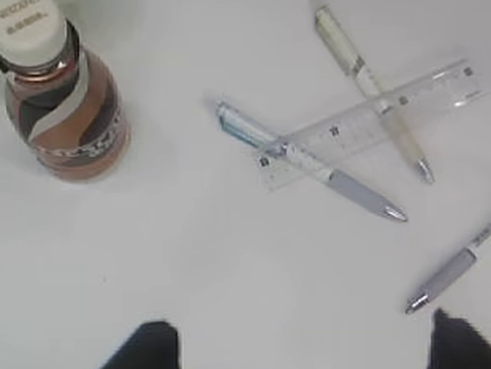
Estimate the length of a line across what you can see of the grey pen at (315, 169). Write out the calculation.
Actual size ≈ 13.7 cm
Endpoints: (215, 111), (403, 221)
Size in the image = √((403 − 215)² + (221 − 111)²) = 218 px
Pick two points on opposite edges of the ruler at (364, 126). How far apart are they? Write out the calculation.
Actual size ≈ 16.0 cm
Endpoints: (260, 172), (476, 77)
Size in the image = √((476 − 260)² + (172 − 77)²) = 236 px
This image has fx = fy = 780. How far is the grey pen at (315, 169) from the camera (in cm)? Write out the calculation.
Depth = focal length × actual size ÷ size in the image = 780 × 13.7 ÷ 218 = 49.0 cm
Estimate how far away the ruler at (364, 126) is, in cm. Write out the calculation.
Depth = focal length × actual size ÷ size in the image = 780 × 16.0 ÷ 236 = 52.9 cm
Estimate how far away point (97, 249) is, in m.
0.469
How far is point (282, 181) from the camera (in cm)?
49.1
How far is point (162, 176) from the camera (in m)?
0.485
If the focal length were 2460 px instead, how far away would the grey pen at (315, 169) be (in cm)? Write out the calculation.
Depth = focal length × actual size ÷ size in the image = 2460 × 13.7 ÷ 218 = 154.6 cm
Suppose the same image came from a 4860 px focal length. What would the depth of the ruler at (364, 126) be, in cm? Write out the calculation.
Depth = focal length × actual size ÷ size in the image = 4860 × 16.0 ÷ 236 = 329.5 cm
